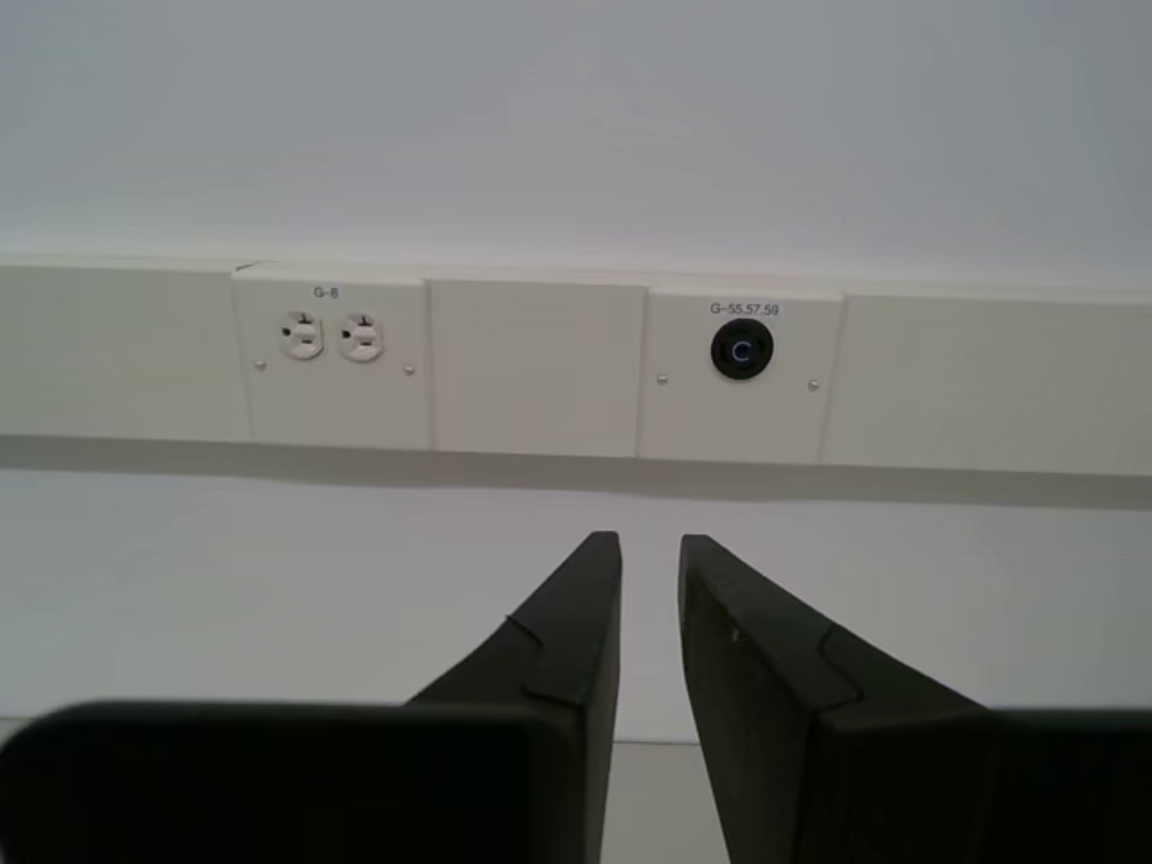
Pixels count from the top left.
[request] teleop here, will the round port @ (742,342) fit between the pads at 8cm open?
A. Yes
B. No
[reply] A.
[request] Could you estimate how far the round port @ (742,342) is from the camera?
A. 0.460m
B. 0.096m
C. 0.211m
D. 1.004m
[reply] A.
